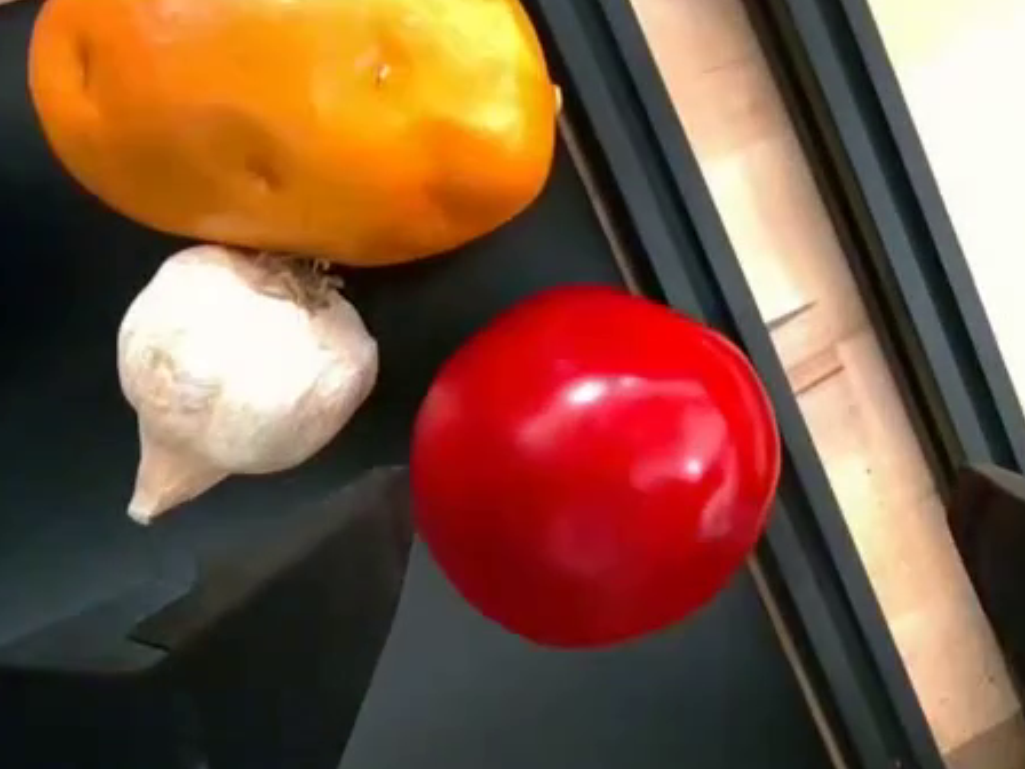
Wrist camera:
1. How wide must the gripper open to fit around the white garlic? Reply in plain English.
Width-wise, the white garlic comes in at 46 mm.
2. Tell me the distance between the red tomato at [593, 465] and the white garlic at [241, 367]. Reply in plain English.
The red tomato and the white garlic are 69 mm apart.
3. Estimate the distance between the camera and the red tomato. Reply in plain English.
The range from the camera to the red tomato is 124 mm.
